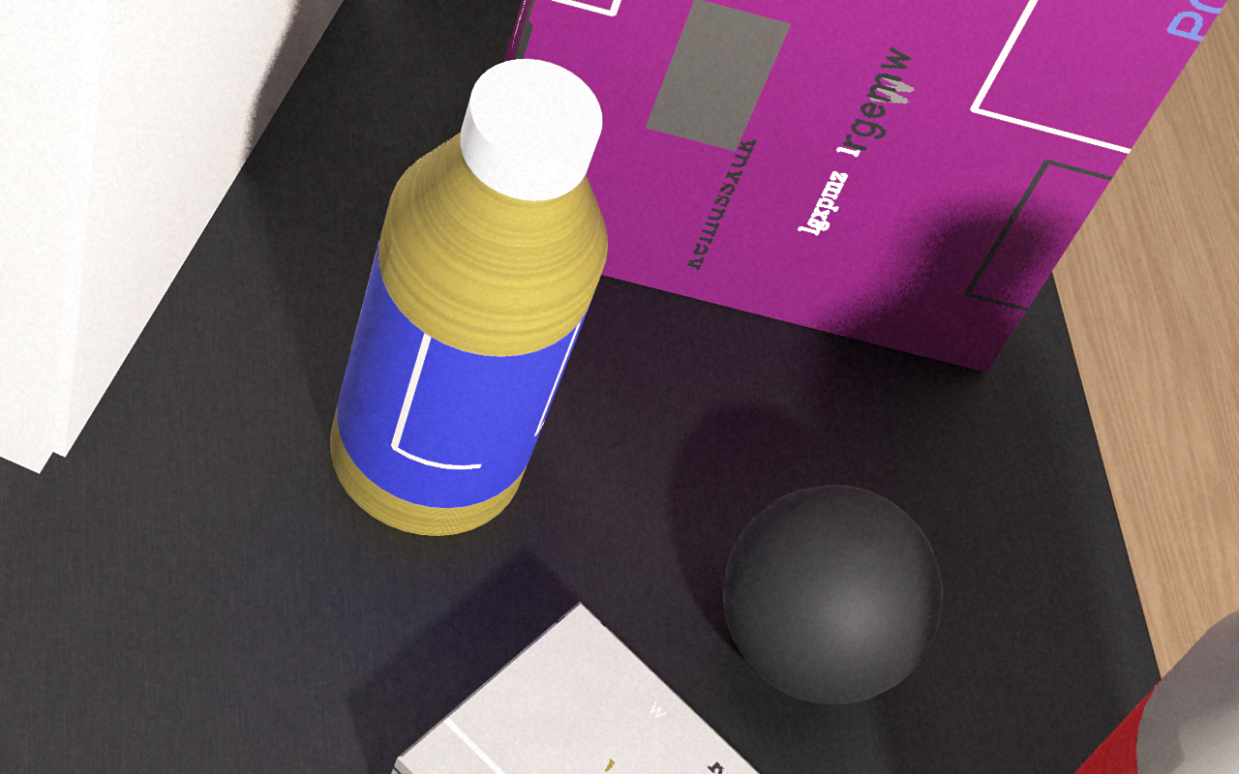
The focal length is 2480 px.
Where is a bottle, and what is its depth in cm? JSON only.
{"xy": [473, 306], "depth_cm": 57.1}
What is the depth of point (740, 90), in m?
0.64
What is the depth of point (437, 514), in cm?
64.7
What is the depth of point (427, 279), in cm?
57.2
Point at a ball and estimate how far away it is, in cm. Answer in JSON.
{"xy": [832, 594], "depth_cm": 61.4}
